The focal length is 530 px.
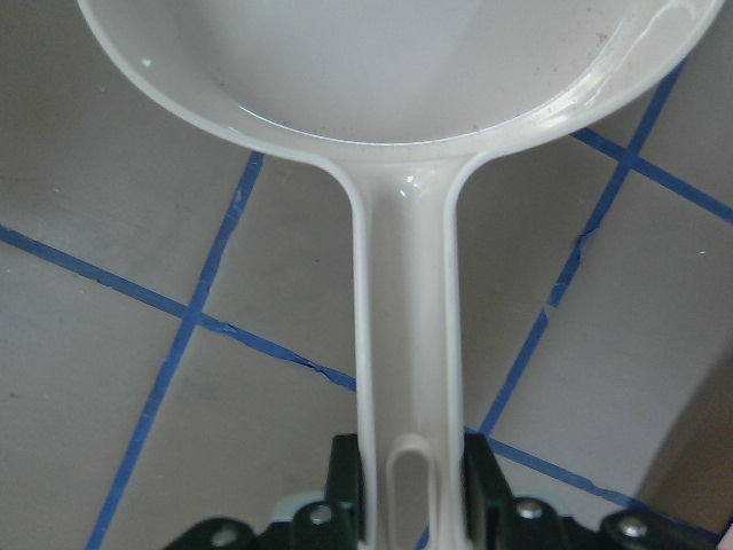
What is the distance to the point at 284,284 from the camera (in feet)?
1.20

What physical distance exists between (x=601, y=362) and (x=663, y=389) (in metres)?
0.05

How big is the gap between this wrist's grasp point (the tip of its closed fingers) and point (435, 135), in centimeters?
12.1

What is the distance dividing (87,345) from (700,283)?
43.4 centimetres

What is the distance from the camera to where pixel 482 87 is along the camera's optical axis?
0.20 meters

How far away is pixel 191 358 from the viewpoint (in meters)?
0.37

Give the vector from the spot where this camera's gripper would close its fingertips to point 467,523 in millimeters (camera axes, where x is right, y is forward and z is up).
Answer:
(15, -14, -10)

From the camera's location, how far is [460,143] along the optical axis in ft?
0.59

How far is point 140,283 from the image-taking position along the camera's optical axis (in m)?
0.36

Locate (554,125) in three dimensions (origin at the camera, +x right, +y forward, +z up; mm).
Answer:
(60, 170, 49)

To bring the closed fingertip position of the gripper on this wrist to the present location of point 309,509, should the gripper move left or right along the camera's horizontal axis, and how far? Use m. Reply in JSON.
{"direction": "left", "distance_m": 0.025}

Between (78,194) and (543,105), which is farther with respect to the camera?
(78,194)

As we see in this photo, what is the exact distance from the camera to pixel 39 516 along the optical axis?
38.9cm

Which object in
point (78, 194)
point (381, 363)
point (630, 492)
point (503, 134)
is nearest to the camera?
point (381, 363)

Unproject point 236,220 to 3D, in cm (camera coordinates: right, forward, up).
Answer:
(-8.7, 35.4, 3.8)

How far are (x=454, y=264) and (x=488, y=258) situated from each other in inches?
8.87

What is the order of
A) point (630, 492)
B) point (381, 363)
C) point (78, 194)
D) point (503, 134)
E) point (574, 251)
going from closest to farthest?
point (381, 363) → point (503, 134) → point (78, 194) → point (574, 251) → point (630, 492)

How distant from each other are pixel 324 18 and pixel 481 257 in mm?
209

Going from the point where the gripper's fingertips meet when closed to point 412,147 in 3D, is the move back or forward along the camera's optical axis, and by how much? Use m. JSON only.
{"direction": "forward", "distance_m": 0.021}

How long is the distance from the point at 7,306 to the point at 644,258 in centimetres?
43.9

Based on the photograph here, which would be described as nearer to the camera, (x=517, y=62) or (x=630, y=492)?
(x=517, y=62)

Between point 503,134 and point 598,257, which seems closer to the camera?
point 503,134

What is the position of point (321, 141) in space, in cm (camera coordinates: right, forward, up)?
(-1.6, 18.5, 4.7)

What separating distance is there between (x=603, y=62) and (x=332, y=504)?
6.58 inches

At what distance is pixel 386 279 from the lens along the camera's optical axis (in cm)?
15.5

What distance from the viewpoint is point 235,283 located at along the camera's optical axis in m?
0.36

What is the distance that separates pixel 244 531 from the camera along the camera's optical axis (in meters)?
0.11
